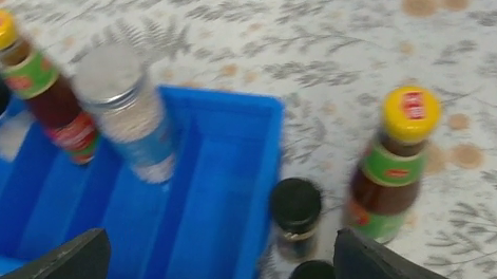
- the yellow cap at pixel (412, 109) lateral offset from jaws: 11.0 cm right
- the jar at pixel (116, 91) lateral offset from jaws: 7.9 cm left
- the yellow-capped bottle at pixel (386, 179) lateral offset from jaws: 11.1 cm right
- viewer distance to the jar at pixel (116, 91): 34.6 cm
